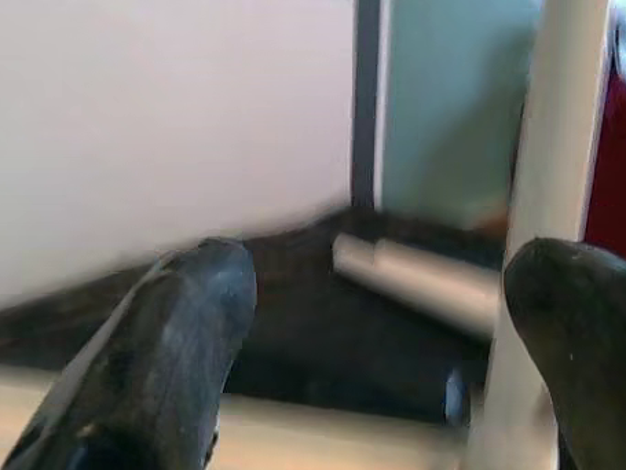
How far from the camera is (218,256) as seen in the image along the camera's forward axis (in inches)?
3.52

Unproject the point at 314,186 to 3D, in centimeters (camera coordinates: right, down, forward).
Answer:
(0.3, -7.1, 81.0)

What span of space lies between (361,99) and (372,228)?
0.202 m

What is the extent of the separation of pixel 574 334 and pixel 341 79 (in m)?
0.777

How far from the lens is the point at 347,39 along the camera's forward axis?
81.2 cm

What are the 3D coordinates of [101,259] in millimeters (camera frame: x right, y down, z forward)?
(-217, 25, 584)

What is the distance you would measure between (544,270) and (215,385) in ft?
0.176

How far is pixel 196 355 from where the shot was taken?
0.237 feet

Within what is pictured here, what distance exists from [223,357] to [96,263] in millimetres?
541

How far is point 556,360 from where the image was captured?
0.273 feet

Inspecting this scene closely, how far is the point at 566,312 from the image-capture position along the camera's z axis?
8.1cm

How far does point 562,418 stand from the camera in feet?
0.270

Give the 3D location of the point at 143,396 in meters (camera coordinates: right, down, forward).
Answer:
(-0.019, 0.018, 0.062)

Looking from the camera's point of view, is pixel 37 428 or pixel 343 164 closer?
pixel 37 428

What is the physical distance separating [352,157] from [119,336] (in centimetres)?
81.2

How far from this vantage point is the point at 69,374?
0.065 meters

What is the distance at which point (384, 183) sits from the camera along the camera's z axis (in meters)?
0.925

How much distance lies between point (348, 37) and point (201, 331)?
2.627 feet

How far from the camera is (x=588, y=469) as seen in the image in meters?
0.074
